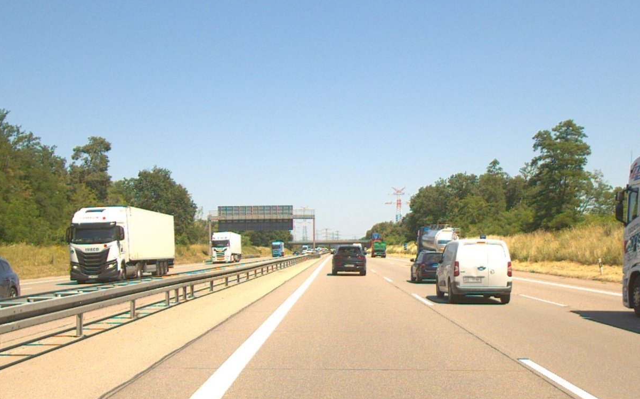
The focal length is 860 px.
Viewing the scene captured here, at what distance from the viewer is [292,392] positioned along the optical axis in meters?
9.09

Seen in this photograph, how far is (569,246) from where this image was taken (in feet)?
198

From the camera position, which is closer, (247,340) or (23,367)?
(23,367)

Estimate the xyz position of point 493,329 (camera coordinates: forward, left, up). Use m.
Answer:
(16.26, -3.31, -2.38)

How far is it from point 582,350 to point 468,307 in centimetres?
943

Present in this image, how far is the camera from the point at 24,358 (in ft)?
39.1

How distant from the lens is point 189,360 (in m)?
11.7

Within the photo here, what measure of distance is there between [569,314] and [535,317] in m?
1.23

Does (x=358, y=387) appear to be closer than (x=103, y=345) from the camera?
Yes

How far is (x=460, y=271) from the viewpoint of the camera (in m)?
23.6

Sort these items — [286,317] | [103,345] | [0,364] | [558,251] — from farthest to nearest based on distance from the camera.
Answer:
1. [558,251]
2. [286,317]
3. [103,345]
4. [0,364]

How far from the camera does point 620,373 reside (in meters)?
10.5

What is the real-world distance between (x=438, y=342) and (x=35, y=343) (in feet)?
21.3

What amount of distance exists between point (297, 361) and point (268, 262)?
125 feet

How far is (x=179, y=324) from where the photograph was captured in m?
17.3

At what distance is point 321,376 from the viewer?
10.2m

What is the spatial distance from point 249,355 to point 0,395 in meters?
4.03

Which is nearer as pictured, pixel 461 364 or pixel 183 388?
pixel 183 388

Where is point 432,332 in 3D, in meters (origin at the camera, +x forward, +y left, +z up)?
(15.68, -2.08, -2.34)

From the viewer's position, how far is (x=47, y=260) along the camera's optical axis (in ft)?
247

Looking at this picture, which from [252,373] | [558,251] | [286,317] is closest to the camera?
[252,373]

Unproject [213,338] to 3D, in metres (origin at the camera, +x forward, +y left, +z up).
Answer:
(14.58, 1.79, -2.24)

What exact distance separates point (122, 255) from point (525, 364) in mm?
37479
